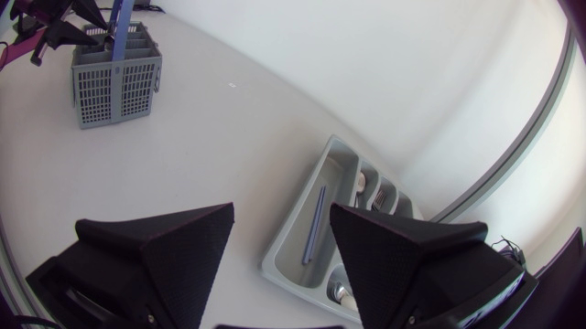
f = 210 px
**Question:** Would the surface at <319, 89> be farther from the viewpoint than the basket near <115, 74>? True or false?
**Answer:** True

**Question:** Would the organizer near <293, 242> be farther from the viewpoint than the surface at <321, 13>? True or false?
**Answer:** False

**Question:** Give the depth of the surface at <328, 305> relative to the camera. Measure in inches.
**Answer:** 8.2 inches

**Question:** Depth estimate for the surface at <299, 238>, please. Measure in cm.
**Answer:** 30.5 centimetres

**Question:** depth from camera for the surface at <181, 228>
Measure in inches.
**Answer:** 2.3 inches

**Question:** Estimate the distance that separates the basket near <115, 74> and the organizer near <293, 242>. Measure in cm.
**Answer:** 36.3 centimetres

